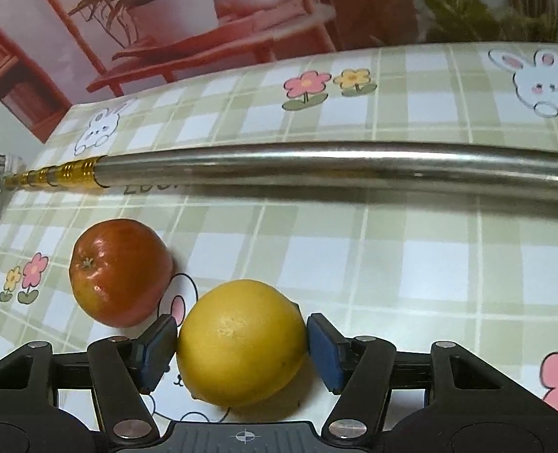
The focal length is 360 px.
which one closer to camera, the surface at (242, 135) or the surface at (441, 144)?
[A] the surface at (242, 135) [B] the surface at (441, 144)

B

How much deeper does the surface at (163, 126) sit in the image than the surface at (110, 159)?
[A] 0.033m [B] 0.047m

B

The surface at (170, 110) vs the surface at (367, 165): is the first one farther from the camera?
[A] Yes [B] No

A

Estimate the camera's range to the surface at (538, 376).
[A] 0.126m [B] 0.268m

A

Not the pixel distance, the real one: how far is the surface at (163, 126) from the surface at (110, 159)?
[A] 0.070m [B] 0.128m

A

